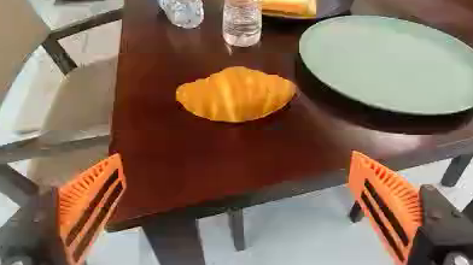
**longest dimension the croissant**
14.1 cm

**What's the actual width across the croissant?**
6.5 cm

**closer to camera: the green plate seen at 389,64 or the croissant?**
The croissant

